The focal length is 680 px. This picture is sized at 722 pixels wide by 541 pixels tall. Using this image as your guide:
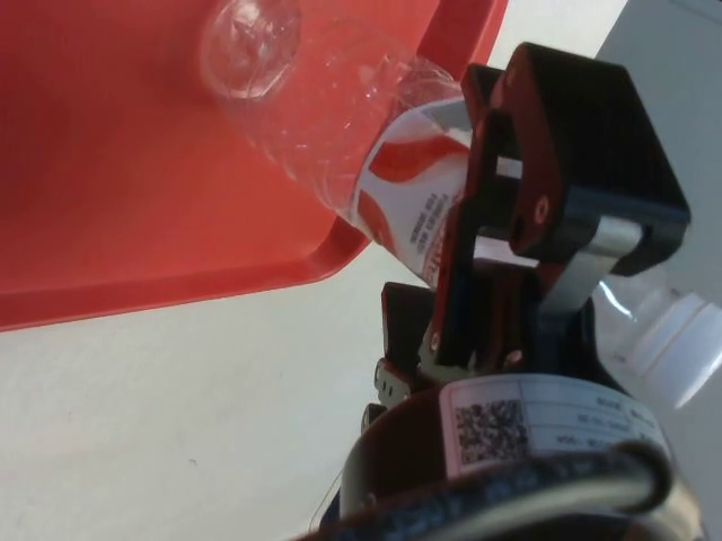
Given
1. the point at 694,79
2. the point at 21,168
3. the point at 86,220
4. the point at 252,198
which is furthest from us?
the point at 694,79

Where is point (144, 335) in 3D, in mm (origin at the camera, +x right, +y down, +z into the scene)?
(-123, 30, 388)

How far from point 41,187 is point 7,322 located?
0.200ft

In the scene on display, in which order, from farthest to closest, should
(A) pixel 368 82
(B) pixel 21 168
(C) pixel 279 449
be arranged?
1. (C) pixel 279 449
2. (B) pixel 21 168
3. (A) pixel 368 82

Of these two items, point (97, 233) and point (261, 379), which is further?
point (261, 379)

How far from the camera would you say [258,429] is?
56.7 centimetres

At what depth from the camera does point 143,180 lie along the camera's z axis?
0.313 metres

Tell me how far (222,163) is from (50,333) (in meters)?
0.118

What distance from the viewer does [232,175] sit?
350mm

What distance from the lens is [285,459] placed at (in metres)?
0.646

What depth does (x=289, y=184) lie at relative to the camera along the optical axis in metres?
0.386

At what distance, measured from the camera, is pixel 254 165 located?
35.7 centimetres

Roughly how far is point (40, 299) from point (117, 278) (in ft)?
0.129

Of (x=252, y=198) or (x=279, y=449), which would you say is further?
(x=279, y=449)

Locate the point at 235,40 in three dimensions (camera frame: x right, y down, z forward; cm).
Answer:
(-5.1, -9.8, 27.7)

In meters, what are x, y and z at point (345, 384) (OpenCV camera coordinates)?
(-0.016, 0.094, 0.631)

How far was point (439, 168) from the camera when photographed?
20.8cm

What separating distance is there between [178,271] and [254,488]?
1.095ft

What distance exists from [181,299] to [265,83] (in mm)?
138

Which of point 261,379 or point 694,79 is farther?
point 694,79

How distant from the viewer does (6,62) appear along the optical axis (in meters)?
0.242

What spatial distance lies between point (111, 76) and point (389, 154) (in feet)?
0.416

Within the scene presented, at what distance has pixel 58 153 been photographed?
277 millimetres
